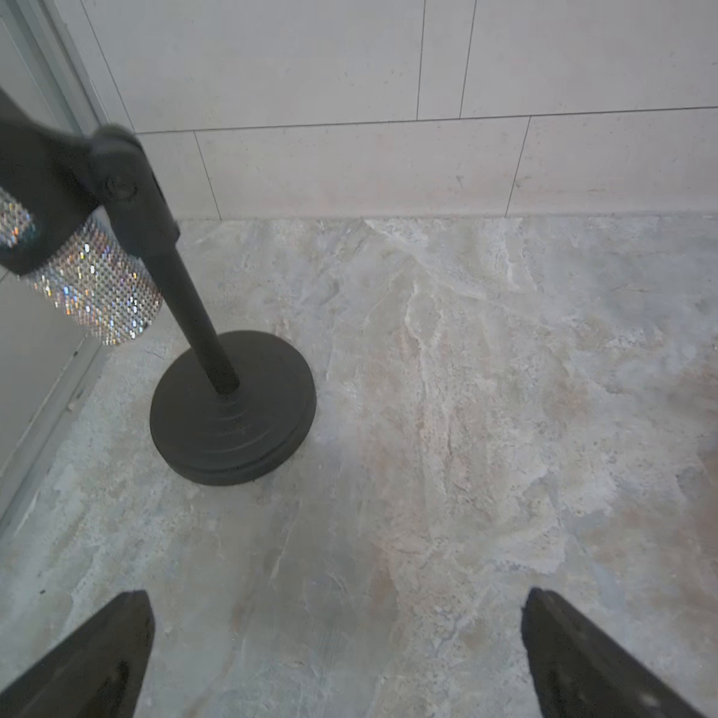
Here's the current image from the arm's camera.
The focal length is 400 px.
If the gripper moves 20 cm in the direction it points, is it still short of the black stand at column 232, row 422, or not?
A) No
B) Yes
A) No
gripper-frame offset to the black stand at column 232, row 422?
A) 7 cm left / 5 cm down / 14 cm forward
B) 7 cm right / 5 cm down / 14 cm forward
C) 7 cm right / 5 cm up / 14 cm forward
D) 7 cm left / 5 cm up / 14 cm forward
A) 7 cm left / 5 cm down / 14 cm forward
